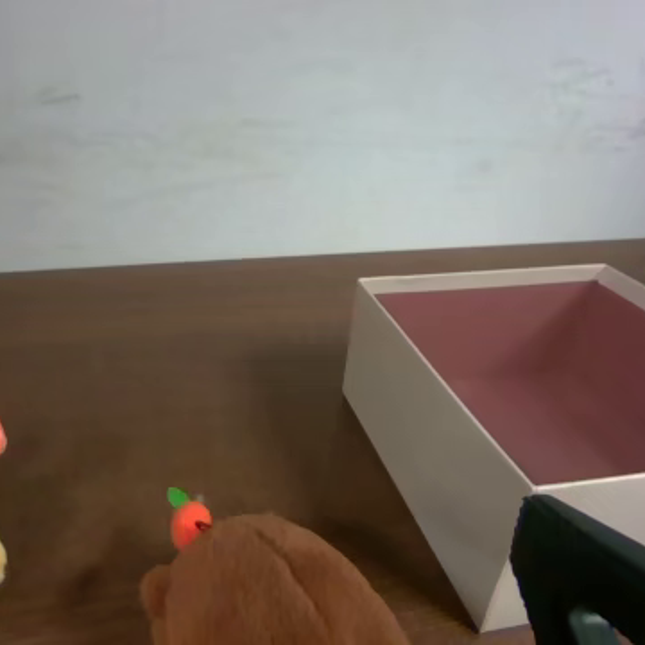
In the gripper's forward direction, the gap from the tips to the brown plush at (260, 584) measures 61 mm.
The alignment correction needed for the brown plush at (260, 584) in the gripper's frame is 6 mm to the right and 86 mm down.
